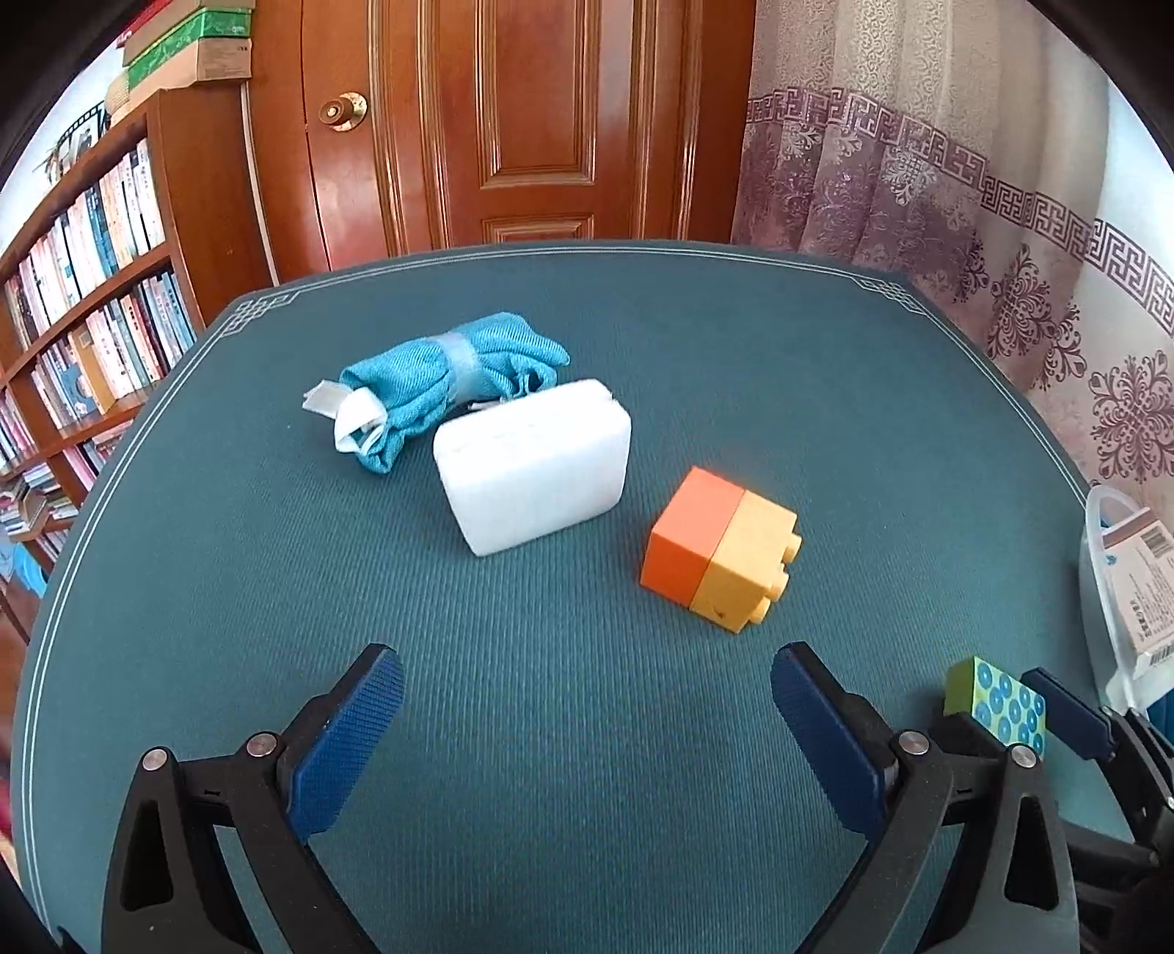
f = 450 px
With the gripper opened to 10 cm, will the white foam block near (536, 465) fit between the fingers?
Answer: yep
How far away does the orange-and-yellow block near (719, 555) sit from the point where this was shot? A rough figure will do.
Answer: around 12 cm
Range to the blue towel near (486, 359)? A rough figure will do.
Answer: around 18 cm
